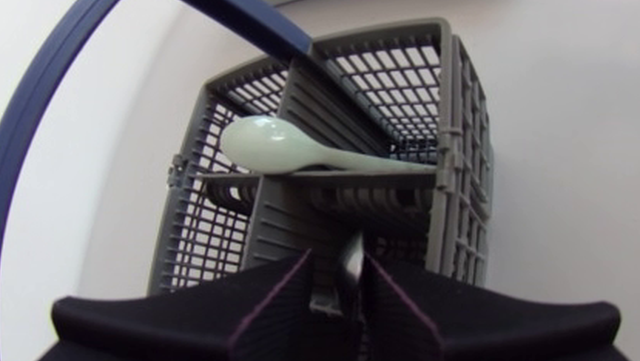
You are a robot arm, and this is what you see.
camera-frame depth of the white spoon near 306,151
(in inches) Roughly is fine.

About 6 inches

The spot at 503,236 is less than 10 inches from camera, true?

Yep

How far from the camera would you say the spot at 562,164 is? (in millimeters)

About 176 millimeters

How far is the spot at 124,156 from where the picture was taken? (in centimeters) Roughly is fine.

About 56 centimeters

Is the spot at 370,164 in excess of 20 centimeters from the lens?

Nope

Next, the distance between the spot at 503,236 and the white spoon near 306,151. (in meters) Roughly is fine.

About 0.13 meters

